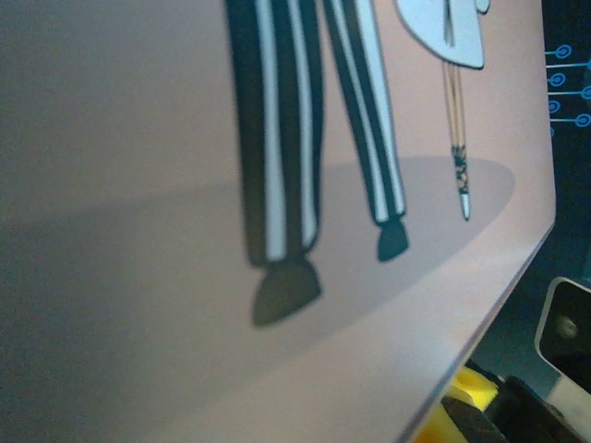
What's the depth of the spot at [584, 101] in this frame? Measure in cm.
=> 48.8
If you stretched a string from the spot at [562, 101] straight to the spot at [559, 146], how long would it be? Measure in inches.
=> 2.5
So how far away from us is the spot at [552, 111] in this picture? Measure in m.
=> 0.511
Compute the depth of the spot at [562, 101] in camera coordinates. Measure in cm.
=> 50.3
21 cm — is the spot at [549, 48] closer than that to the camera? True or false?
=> False.
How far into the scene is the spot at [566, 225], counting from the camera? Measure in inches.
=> 20.5
